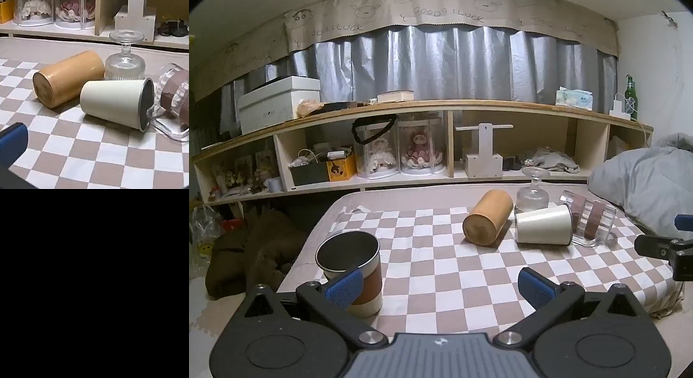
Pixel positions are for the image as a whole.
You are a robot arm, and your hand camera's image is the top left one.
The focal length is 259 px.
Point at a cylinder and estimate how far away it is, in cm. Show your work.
Pixel: (69, 77)
Edges: (35, 93), (102, 62)
Apparent size = √((102 − 35)² + (93 − 62)²) = 74 px
Actual size ≈ 13.7 cm
Distance from the camera = focal length × actual size / apparent size = 259 × 13.7 / 74 = 47.9 cm
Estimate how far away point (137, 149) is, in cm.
36.2
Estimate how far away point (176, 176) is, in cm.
31.4
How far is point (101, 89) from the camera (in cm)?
39.9
